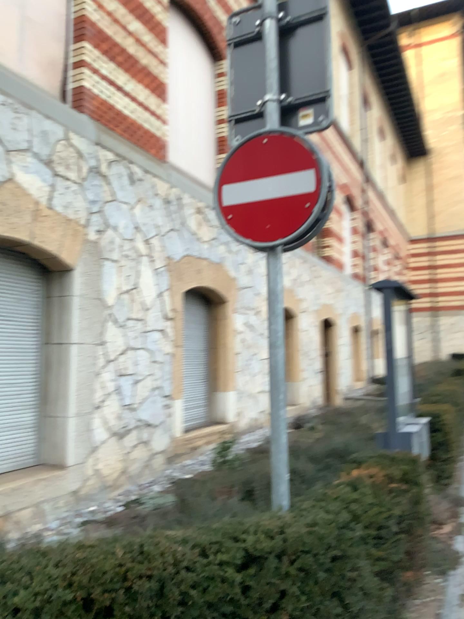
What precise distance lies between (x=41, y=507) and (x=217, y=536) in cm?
294

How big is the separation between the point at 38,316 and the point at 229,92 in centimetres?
298

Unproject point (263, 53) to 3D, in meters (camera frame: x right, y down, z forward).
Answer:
(0.16, -1.24, 2.55)

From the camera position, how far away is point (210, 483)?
4.37 meters

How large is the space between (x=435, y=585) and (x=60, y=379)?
3.39m

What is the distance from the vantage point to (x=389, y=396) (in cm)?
400

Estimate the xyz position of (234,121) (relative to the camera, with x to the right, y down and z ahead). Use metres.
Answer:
(0.02, -0.96, 2.70)

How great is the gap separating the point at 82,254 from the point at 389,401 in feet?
9.92

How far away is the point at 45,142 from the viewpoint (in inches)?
181

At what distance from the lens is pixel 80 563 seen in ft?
5.30

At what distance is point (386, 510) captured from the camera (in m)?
2.61

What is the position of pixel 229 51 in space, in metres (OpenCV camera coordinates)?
(-0.01, -1.36, 2.77)

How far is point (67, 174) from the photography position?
4766mm

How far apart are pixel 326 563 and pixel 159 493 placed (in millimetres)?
2554

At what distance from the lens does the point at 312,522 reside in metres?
2.10

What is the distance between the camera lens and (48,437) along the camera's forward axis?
4684 mm

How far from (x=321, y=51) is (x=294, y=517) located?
215cm

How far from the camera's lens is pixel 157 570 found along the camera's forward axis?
1.62 meters
